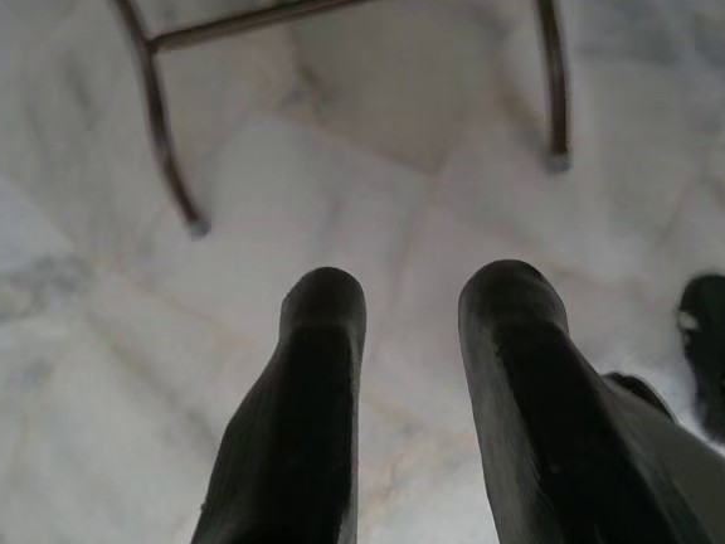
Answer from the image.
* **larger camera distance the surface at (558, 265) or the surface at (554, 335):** the surface at (558, 265)
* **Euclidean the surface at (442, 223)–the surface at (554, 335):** 46.7 cm
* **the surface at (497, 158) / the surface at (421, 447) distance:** 31.5 cm
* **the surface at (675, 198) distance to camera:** 49.7 cm
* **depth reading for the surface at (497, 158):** 52.1 cm
